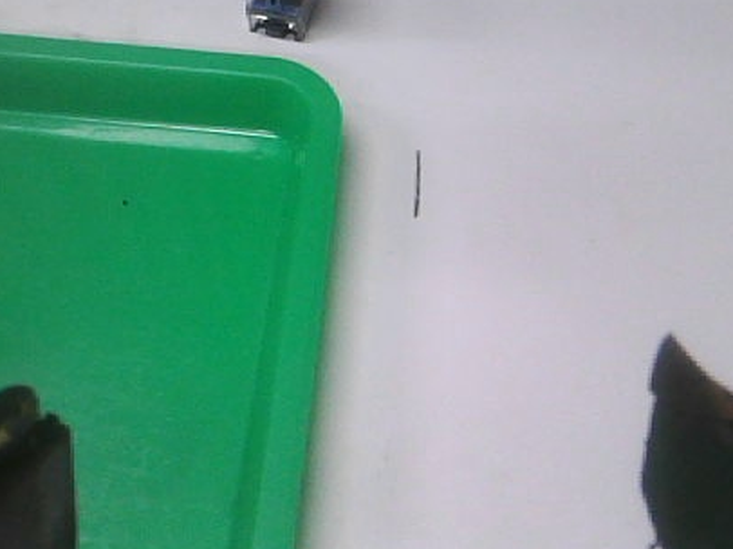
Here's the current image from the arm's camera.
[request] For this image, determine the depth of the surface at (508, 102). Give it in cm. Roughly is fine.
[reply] 44 cm, roughly.
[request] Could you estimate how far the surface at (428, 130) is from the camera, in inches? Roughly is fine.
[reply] 17 in or so.
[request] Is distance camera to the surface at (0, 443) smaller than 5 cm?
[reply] no
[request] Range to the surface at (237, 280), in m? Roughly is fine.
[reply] 0.37 m or so.
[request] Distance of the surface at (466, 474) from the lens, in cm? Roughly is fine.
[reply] It's 34 cm away.
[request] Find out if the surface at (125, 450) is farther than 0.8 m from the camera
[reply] no
